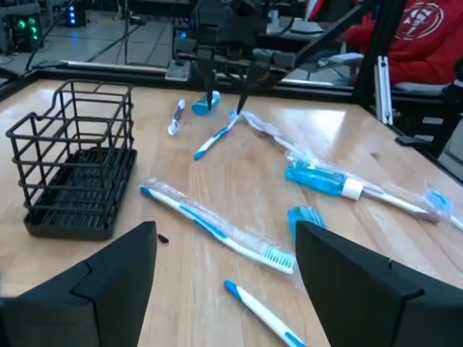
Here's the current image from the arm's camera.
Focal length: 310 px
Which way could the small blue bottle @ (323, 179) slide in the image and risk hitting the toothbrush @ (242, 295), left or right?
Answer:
left
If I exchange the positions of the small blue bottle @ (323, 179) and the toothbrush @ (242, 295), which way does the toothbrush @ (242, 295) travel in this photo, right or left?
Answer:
right
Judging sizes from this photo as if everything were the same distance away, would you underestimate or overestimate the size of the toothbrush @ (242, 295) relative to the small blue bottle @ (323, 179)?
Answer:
overestimate
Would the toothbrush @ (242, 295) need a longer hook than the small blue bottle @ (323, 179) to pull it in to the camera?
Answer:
no
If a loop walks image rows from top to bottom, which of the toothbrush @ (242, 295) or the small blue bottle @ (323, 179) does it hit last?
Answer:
the toothbrush
